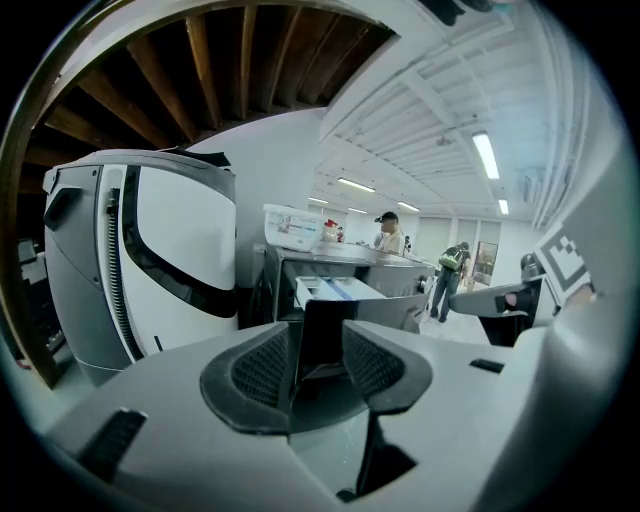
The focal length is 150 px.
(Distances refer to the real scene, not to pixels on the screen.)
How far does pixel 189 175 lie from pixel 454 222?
6982mm

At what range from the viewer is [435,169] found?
253.5cm

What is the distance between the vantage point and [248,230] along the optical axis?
1505mm

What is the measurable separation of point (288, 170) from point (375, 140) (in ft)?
5.843

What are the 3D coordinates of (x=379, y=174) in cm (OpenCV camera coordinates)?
(157.0, -202.8, 351.7)

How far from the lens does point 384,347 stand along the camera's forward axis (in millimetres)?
62

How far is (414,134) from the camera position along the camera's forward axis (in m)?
1.738

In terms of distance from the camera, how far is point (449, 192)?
3339mm

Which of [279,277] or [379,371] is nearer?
[379,371]

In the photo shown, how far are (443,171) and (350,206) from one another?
308.8 cm

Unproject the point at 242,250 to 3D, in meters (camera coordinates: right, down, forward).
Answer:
(-0.826, -0.018, 1.521)

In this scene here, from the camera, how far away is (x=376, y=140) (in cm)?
217.8

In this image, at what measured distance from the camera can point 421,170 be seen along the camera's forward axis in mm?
2784

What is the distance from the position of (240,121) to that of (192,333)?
180.3cm

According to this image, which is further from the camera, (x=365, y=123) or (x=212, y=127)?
(x=365, y=123)

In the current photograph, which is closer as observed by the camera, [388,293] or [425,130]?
[388,293]

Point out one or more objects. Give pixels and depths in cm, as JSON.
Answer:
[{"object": "drawer", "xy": [335, 291], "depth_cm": 29.7}]

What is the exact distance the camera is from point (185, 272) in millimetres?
300
